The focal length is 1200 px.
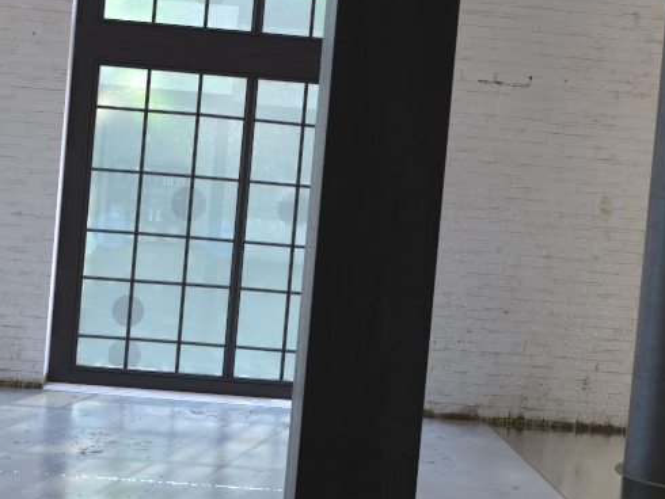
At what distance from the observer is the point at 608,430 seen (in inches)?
330

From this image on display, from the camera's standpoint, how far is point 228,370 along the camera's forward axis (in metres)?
8.37

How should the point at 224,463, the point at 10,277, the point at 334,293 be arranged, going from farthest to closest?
the point at 10,277
the point at 224,463
the point at 334,293

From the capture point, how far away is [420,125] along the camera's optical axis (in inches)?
61.2

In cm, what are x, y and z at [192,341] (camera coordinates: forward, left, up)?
(836, 98, -64)

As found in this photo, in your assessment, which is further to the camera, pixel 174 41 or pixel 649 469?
pixel 174 41

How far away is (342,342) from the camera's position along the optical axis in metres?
1.57

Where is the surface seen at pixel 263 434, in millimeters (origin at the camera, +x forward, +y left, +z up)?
(7267, 414, -1110)

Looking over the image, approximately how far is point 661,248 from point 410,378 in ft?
18.7

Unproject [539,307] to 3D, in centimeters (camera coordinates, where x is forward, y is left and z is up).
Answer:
(827, -140, -39)

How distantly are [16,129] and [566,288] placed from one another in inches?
151

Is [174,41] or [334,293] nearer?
[334,293]

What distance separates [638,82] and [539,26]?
0.78m

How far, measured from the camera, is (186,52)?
8.13 m

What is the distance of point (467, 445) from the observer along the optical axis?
296 inches

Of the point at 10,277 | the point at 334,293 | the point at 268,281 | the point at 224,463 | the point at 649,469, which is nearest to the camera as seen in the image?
the point at 334,293

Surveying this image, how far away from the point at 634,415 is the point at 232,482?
8.10 feet

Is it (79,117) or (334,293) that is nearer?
(334,293)

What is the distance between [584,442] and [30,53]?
440 centimetres

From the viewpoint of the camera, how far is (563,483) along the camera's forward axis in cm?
681

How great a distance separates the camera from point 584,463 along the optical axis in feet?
24.1

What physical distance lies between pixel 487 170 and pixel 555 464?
2036 millimetres

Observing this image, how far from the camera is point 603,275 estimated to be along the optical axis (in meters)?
8.31
